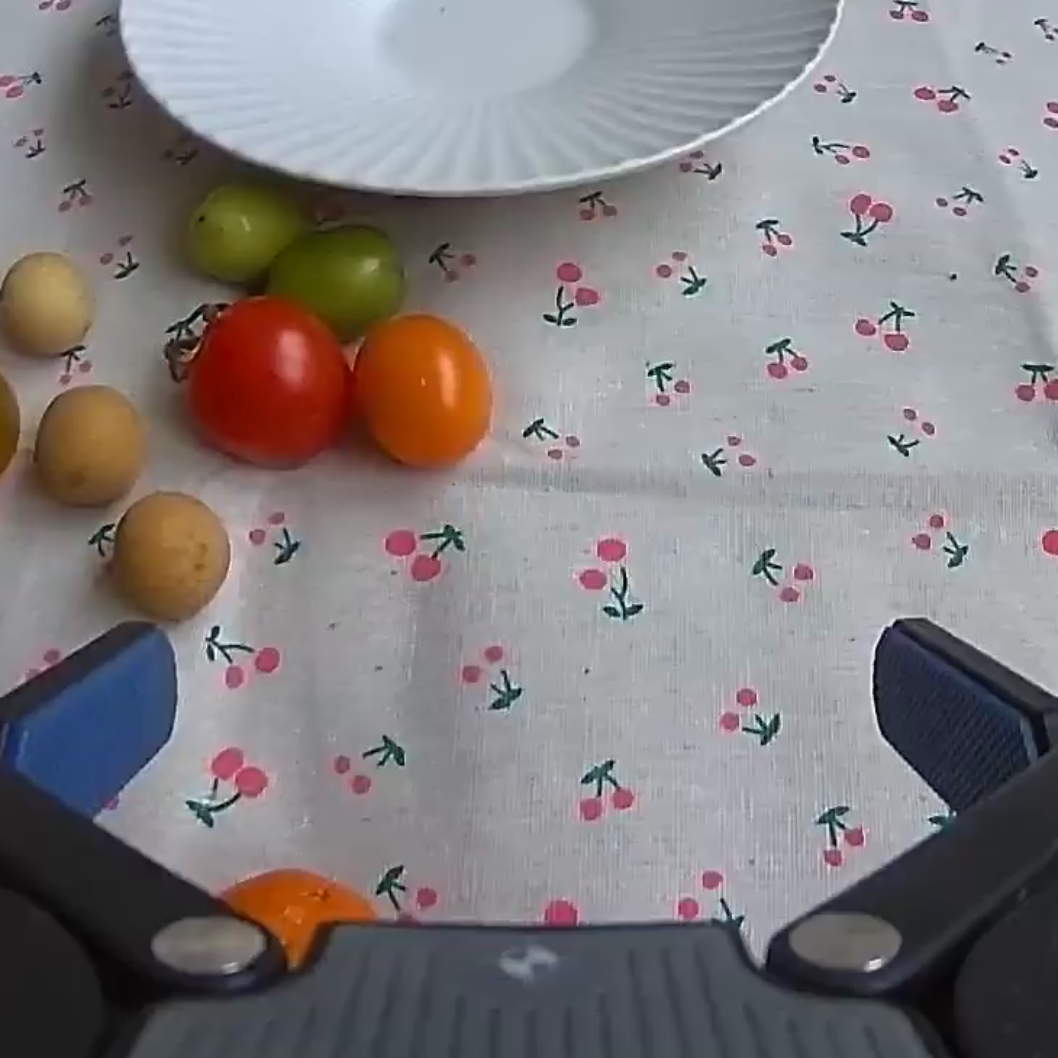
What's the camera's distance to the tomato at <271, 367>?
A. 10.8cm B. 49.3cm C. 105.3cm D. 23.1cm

D

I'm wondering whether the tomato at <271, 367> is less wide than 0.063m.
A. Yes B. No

A

